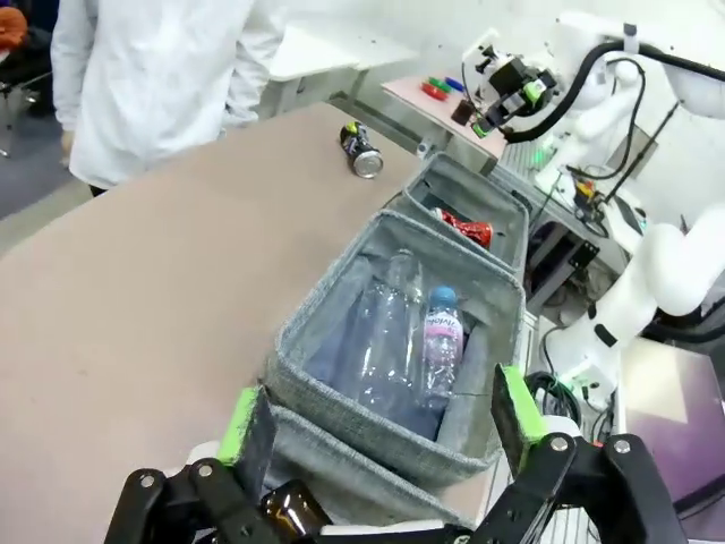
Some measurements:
the black can at [363, 151] depth from viewpoint: 74.2cm.
the spot at [193, 214] depth from viewpoint: 51.2cm.
the spot at [528, 356] depth from viewpoint: 82.9cm.
